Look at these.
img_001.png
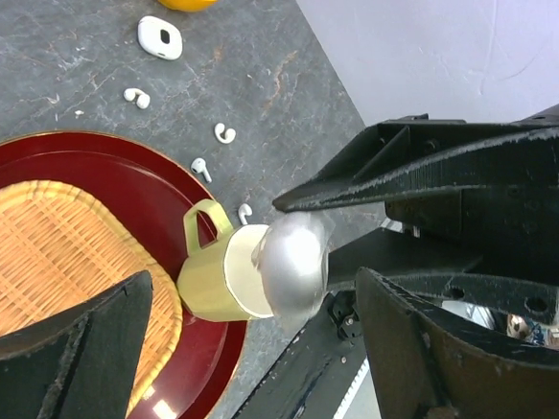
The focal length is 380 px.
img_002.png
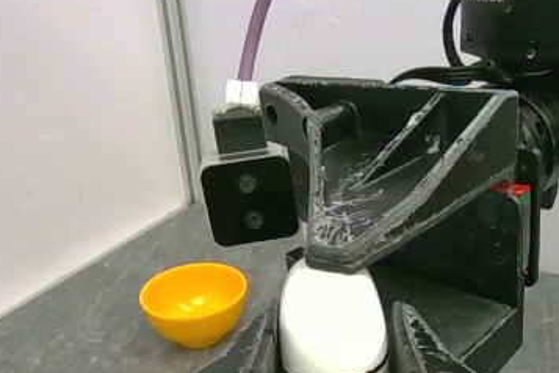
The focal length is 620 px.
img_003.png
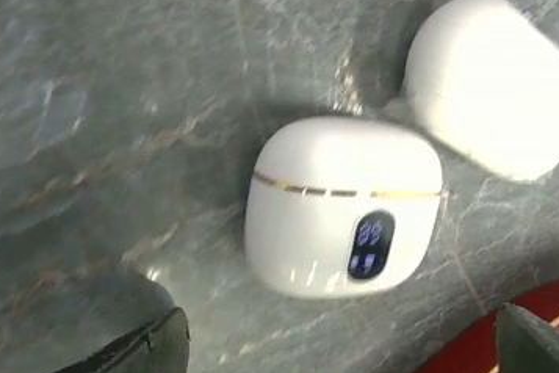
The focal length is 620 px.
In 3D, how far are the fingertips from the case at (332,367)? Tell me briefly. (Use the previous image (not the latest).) The straight-line distance between the gripper tips and the case at (332,367) is 3.0 centimetres.
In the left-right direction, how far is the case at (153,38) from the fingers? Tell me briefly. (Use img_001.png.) Measured sideways from the fingers, the position of the case at (153,38) is 11.9 centimetres left.
